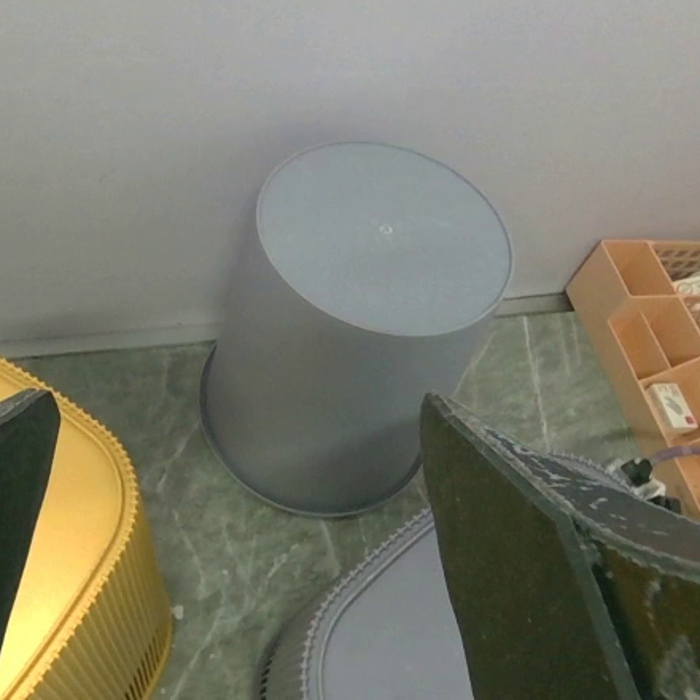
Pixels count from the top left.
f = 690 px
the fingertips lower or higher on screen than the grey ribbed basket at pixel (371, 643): Higher
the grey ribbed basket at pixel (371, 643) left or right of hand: Right
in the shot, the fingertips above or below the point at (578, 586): Above
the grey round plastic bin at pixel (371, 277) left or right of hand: Right
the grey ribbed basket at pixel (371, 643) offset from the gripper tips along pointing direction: 0.5in
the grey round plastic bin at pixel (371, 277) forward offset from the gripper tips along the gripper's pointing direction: 9.7in
